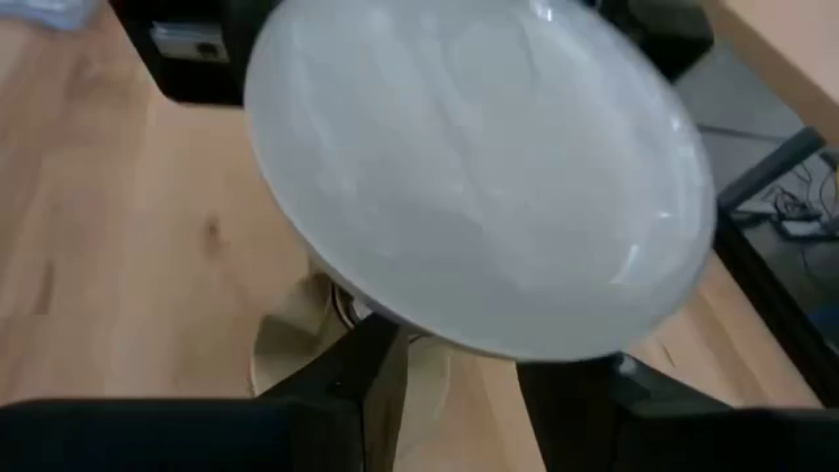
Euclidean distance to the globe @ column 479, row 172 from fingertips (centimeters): 5
